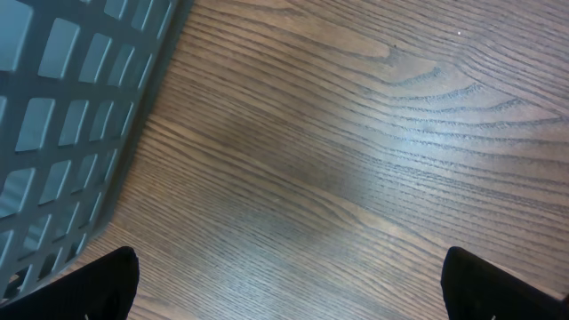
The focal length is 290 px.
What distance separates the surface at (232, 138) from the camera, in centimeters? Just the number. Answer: 24.6
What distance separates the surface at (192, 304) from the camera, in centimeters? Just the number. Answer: 27.0
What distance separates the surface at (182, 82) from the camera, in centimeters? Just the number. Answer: 24.6
